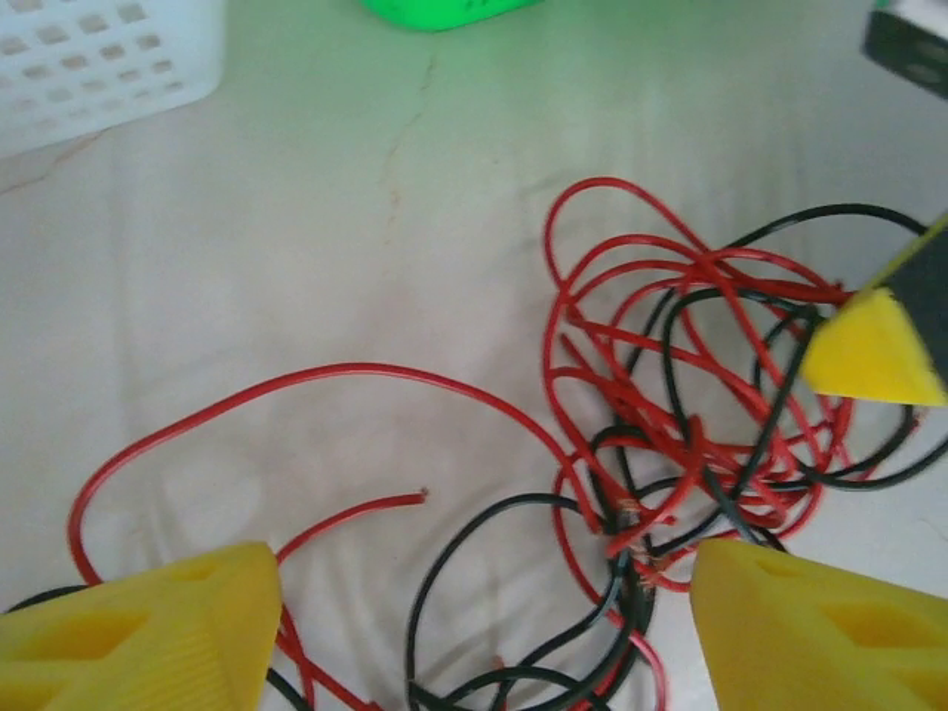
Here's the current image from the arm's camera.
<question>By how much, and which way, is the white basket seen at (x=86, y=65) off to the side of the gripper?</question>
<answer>left 117 mm</answer>
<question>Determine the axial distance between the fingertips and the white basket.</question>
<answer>~119 mm</answer>
